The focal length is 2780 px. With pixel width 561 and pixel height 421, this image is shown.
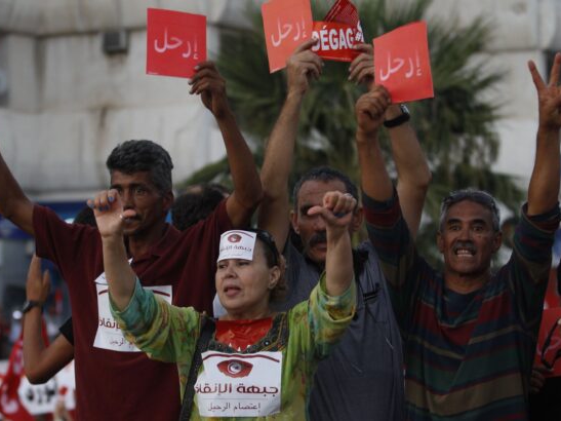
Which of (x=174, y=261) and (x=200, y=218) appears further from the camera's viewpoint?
(x=200, y=218)

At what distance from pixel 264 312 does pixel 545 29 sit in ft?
124

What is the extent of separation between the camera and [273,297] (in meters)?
8.92

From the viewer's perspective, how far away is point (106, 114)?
44867 millimetres

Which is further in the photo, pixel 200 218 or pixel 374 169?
pixel 200 218

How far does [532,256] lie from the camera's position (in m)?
9.12

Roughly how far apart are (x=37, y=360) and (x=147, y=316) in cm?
219

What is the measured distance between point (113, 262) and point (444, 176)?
18.8 metres

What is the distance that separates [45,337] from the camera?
1199 centimetres

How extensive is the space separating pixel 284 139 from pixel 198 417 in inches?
51.2

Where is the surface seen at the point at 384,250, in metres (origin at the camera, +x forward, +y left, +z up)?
(9.39, -0.35, -0.13)

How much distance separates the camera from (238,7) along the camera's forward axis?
4250 centimetres

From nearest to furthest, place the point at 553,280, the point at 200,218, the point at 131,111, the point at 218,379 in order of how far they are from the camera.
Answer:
the point at 218,379
the point at 200,218
the point at 553,280
the point at 131,111

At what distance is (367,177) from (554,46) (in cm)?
3748

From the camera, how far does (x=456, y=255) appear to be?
956 centimetres

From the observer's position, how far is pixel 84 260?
9529 mm

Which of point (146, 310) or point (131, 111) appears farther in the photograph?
point (131, 111)

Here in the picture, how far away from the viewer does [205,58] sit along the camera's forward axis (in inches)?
376

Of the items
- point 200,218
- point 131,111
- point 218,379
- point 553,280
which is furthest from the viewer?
point 131,111

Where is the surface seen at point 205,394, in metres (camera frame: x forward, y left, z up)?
(8.36, 0.22, -0.55)

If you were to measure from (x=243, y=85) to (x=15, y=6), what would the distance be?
20542 millimetres

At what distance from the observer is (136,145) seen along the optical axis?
9.52 metres

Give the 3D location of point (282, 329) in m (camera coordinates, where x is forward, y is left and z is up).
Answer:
(8.52, -0.01, -0.36)
